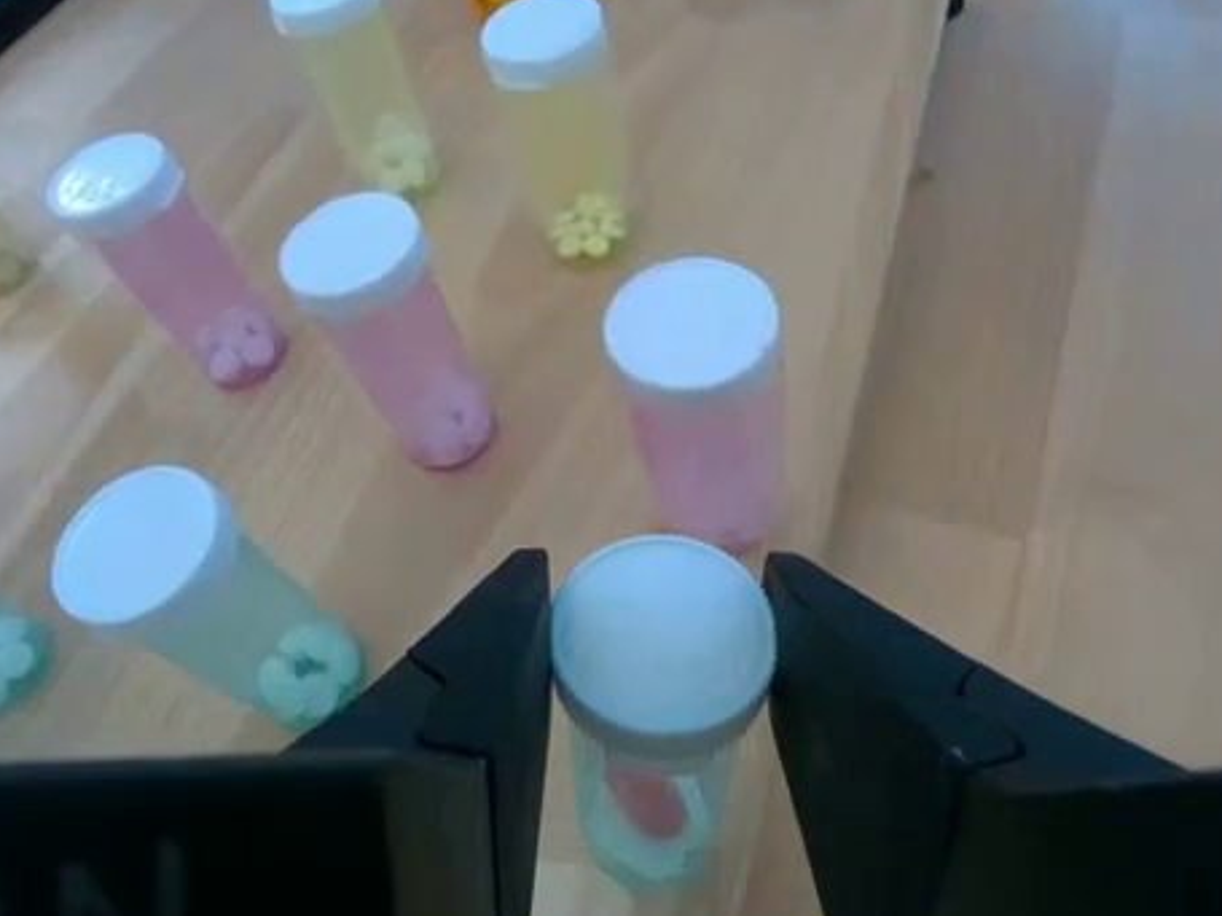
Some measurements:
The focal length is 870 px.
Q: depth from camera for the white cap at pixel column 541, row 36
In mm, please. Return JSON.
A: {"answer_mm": 183}
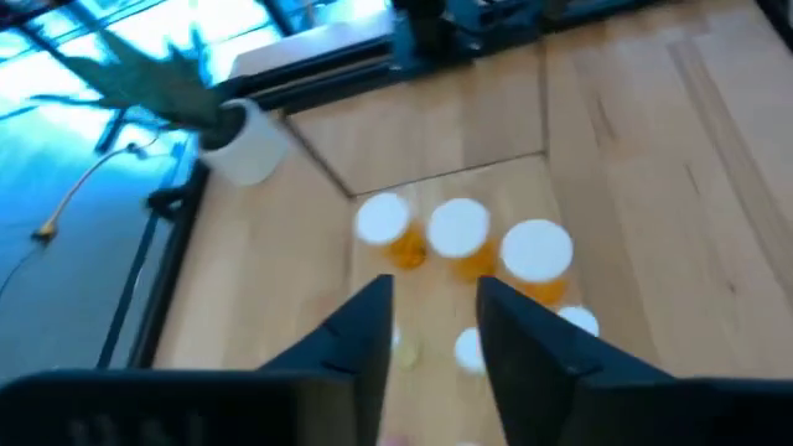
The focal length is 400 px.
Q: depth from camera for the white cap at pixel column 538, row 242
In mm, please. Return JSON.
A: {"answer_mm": 276}
